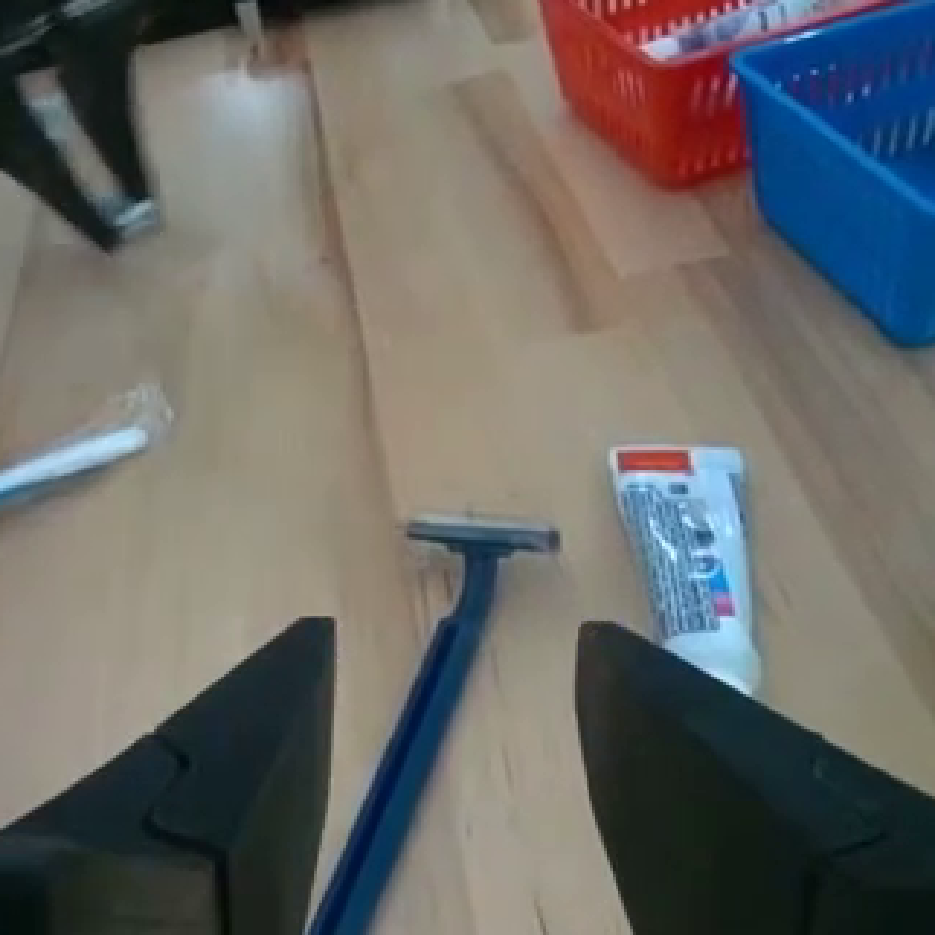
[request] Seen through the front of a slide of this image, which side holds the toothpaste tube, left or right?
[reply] right
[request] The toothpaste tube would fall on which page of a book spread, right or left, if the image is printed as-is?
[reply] right
